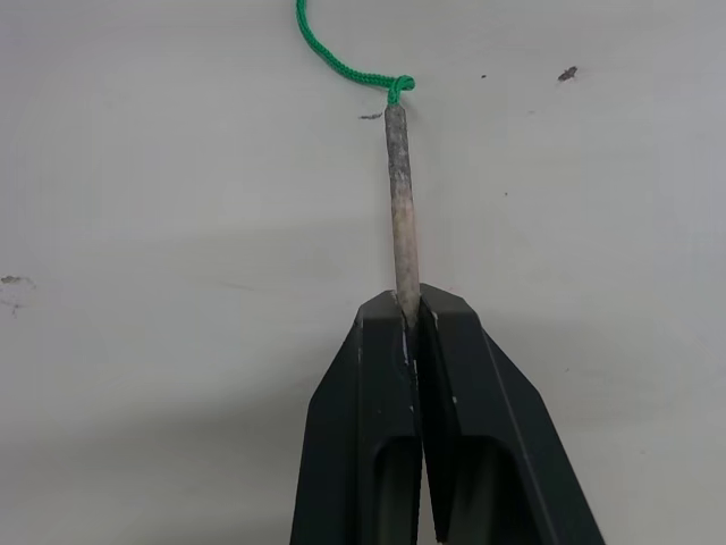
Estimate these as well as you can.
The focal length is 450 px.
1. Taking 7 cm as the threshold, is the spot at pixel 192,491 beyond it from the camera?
yes
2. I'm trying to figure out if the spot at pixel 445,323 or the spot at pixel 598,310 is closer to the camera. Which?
That would be the spot at pixel 445,323.
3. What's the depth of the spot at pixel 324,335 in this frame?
I'd say 10.2 cm.
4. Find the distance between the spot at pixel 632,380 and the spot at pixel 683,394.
Around 1.3 cm.
